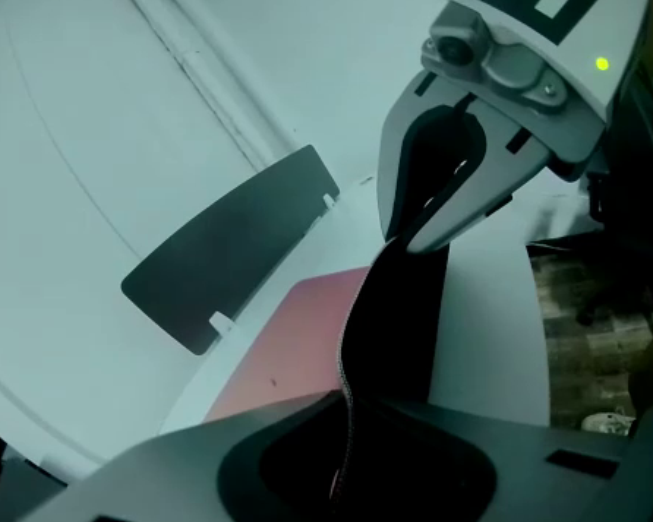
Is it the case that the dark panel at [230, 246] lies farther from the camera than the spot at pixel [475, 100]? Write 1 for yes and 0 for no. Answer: 1
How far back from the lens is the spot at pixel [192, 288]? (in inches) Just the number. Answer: 18.3
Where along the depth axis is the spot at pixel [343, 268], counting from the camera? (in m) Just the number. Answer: 0.434
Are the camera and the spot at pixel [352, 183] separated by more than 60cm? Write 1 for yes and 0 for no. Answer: 1
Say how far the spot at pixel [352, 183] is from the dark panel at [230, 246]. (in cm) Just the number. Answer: 65.2
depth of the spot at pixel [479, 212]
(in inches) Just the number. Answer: 3.8
